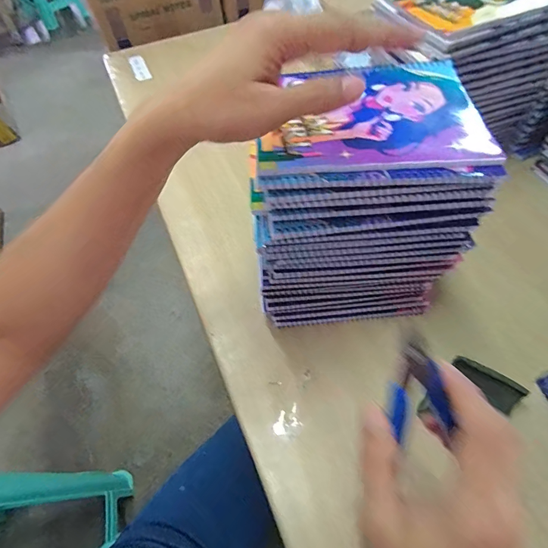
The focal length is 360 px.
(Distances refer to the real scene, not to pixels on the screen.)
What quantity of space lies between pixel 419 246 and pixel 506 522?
22.8 cm

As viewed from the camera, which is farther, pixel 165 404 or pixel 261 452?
pixel 165 404

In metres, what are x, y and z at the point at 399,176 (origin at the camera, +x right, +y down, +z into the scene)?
(0.099, -0.076, 0.284)

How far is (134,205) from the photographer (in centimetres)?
23.7

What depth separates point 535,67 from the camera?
485 mm

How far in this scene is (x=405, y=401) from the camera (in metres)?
0.198

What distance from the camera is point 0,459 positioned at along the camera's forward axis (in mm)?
1175

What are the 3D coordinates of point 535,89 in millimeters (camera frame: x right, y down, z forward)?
(373, -263, 518)

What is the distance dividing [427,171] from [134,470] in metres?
1.371

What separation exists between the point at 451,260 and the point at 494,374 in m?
0.131

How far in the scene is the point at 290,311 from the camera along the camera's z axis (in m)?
0.444

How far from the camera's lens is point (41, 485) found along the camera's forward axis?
805 millimetres

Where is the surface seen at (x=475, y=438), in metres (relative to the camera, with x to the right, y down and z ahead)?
(0.100, 0.082, 0.180)

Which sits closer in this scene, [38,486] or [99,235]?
[99,235]

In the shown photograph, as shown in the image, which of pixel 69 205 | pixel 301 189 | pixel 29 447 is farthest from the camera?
pixel 29 447

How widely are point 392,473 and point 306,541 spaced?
0.699ft

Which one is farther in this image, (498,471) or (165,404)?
(165,404)

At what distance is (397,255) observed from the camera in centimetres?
35.9

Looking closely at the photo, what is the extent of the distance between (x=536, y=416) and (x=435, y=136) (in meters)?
0.316

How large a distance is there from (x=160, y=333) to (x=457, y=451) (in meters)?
1.435

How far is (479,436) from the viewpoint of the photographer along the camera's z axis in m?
0.180

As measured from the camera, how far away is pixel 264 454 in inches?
15.29

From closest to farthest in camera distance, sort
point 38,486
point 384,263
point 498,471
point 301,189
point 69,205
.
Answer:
point 498,471 < point 69,205 < point 301,189 < point 384,263 < point 38,486
